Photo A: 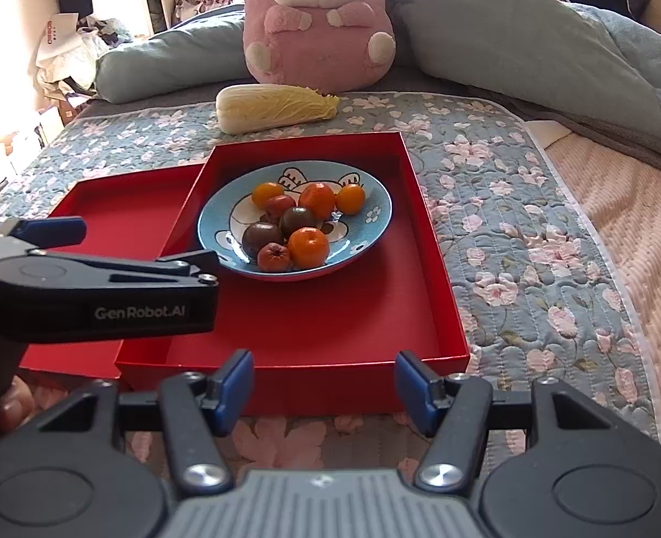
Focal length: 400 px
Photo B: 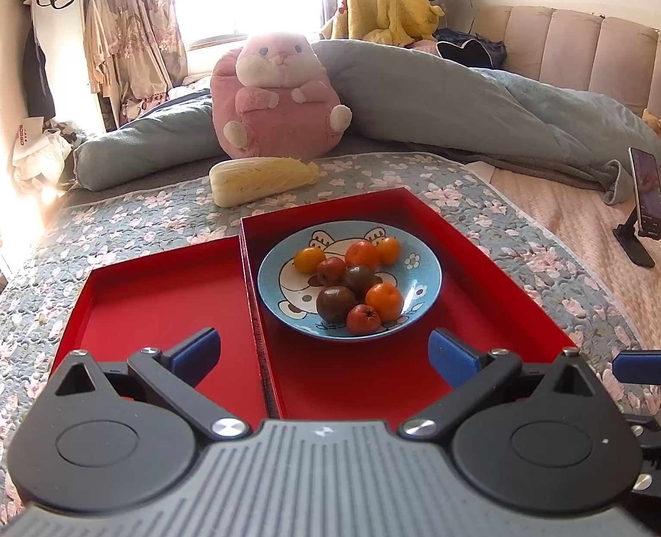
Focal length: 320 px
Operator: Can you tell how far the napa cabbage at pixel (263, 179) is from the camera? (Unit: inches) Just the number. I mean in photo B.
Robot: 21.4
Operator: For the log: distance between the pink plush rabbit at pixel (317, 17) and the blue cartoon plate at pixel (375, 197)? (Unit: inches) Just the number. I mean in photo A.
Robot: 18.2
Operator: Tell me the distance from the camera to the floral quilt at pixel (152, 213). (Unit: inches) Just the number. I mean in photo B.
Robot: 22.4
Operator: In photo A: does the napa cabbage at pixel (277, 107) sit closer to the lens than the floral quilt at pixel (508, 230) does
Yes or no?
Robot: No
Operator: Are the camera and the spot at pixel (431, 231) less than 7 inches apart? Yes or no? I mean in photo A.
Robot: No
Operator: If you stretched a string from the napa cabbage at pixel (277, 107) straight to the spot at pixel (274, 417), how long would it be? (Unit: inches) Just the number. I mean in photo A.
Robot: 19.6
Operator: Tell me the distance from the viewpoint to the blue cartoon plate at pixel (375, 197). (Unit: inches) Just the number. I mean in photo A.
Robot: 17.1
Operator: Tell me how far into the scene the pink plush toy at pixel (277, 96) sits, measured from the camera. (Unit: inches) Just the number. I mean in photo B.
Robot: 24.6
